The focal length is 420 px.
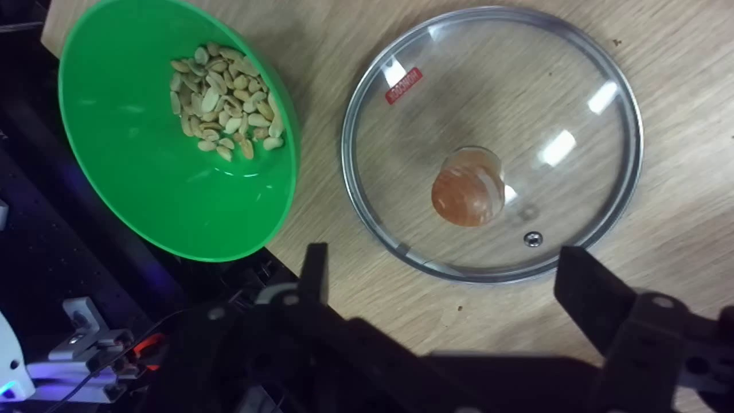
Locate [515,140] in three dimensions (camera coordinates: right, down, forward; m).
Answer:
(0.086, -0.039, 0.244)

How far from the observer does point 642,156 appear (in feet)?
0.74

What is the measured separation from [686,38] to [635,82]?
0.03 meters

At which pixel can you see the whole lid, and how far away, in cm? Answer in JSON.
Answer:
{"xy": [515, 104], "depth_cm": 23.6}

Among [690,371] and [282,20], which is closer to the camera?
[690,371]

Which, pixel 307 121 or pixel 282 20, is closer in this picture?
pixel 282 20

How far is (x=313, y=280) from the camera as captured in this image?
0.419 ft

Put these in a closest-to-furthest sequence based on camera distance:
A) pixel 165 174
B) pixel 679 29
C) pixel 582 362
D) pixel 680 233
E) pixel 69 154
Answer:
1. pixel 582 362
2. pixel 679 29
3. pixel 680 233
4. pixel 165 174
5. pixel 69 154

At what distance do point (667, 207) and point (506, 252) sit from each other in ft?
0.30

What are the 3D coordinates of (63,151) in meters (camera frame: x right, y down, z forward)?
(-0.235, -0.044, 0.328)

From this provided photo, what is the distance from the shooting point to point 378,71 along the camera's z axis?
9.84 inches

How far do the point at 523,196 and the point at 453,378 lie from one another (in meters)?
0.20

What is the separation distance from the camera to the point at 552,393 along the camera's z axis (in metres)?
0.09

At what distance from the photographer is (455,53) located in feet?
0.77

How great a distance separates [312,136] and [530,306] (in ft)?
0.62

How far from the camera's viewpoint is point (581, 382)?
0.09 m

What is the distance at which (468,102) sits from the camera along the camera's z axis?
0.24 meters

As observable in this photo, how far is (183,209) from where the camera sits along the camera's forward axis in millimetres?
278
